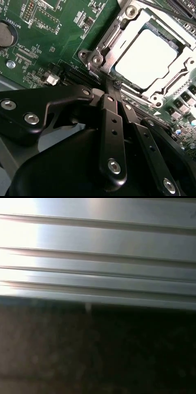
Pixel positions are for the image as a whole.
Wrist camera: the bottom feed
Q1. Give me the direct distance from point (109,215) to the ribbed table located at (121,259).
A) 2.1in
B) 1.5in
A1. A) 2.1in

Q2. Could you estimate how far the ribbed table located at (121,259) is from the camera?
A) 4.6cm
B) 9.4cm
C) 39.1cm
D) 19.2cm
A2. D) 19.2cm

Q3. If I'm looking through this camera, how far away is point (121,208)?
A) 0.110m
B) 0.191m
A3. B) 0.191m

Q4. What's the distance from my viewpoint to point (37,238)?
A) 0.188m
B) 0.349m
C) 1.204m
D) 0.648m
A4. A) 0.188m

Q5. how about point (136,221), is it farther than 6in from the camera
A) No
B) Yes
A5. B) Yes

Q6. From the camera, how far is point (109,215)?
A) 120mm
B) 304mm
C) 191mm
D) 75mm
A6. C) 191mm

